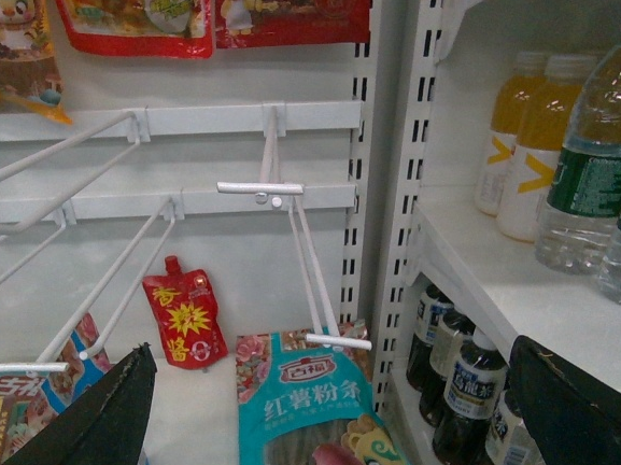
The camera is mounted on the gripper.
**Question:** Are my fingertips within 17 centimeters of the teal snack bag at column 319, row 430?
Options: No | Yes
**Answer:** No

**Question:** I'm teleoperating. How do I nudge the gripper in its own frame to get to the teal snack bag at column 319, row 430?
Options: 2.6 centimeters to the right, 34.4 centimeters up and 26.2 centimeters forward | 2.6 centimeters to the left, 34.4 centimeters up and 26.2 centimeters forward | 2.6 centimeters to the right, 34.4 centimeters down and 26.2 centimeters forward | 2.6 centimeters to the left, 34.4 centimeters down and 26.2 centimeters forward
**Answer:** 2.6 centimeters to the right, 34.4 centimeters down and 26.2 centimeters forward

